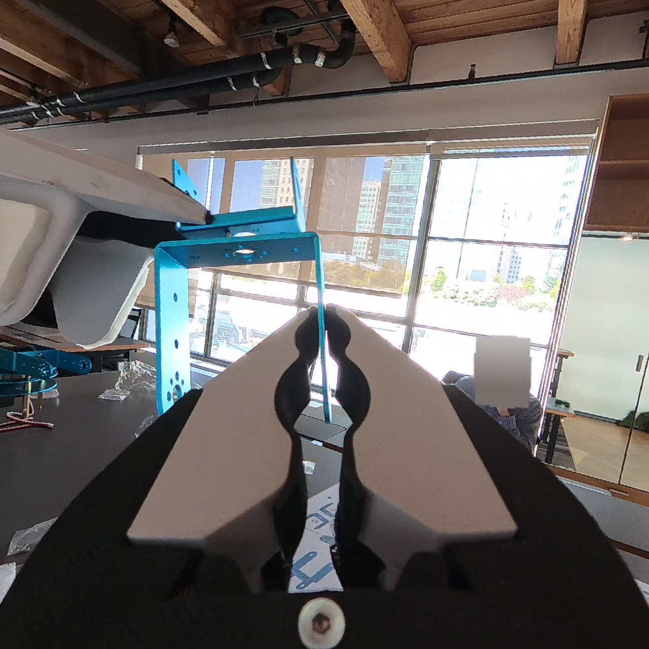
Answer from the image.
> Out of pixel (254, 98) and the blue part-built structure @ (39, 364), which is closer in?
the blue part-built structure @ (39, 364)
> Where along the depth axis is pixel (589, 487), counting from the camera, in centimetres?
around 243.4 cm
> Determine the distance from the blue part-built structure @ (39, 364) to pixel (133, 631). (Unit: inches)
around 22.0 in
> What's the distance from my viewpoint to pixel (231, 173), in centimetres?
around 469.8 cm
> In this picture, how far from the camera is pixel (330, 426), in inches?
around 28.7 in
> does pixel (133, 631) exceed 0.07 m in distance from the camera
nope
